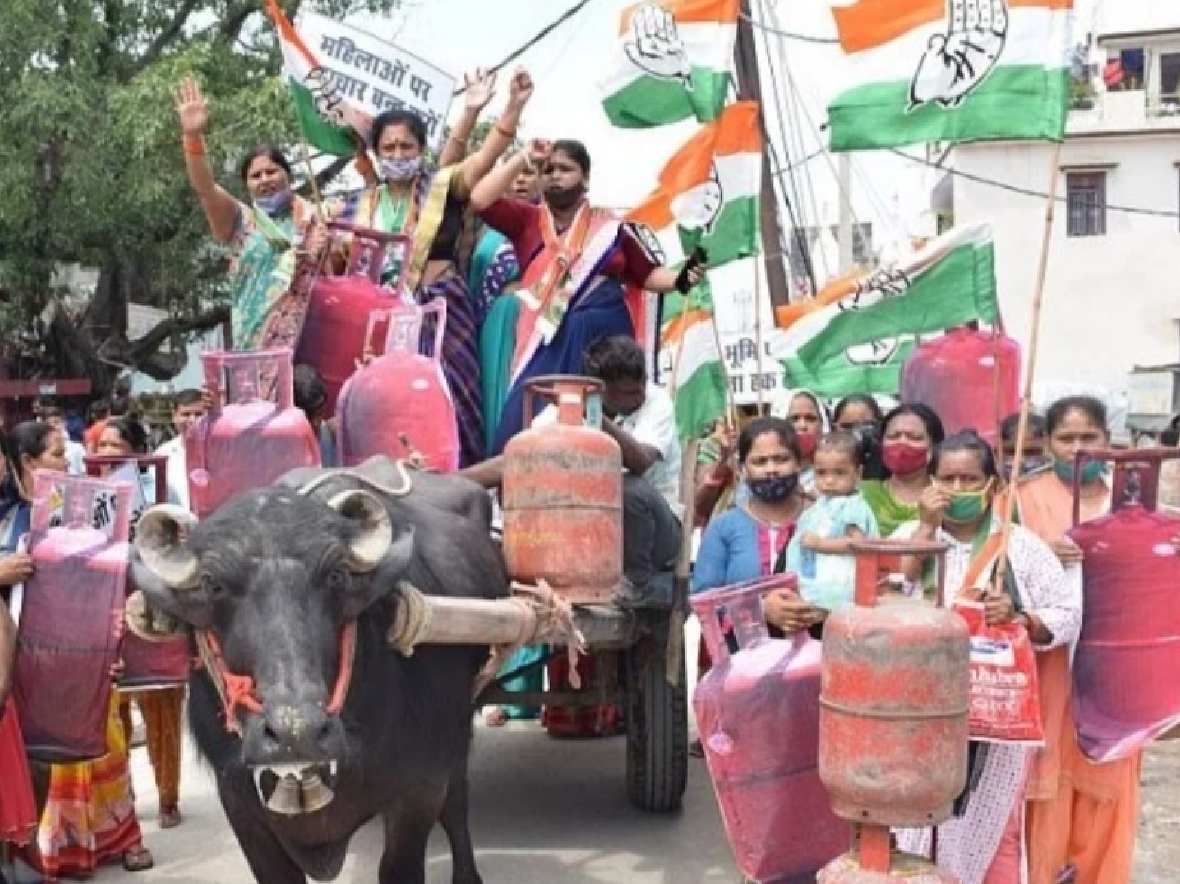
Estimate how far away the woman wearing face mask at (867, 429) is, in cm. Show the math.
Edge pixels: (862, 394), (865, 479)
Physical size ≈ 33.7 cm
Apparent size = √((865 - 862)² + (479 - 394)²) = 85 px
Focal length ≈ 1360 px
Depth = focal length × physical size / apparent size = 1360 × 33.7 / 85 = 539.2 cm
